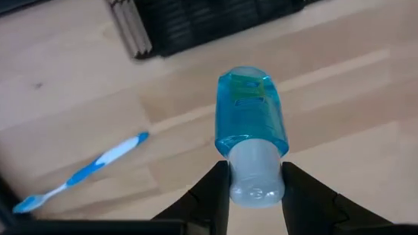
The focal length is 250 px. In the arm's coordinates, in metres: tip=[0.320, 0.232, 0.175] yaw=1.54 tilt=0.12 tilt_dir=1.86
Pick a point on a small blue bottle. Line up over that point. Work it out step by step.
Small blue bottle: pixel (250, 115)
Where the gripper would land: (253, 172)
Error right in the picture ≈ 0.000 m
Error up in the picture ≈ 0.021 m
Picture right, in the arm's axes = (cos(yaw), sin(yaw)) = (cos(1.54), sin(1.54)) = (0.031, 1.000)
Picture up, in the arm's axes = (-sin(yaw), cos(yaw)) = (-1.000, 0.031)
Move = error right × picture right + error up × picture up = 0.000 × (0.031, 1.000) + 0.021 × (-1.000, 0.031) = (-0.021, 0.001) m
New position = tip + move = (0.320, 0.232) + (-0.021, 0.001) = (0.299, 0.233) m
Distance to move = √((-0.021)² + 0.001²) = 0.021 m
Lined up before moving (within 0.02 m)? 0.021 ≥ 0.02, so no
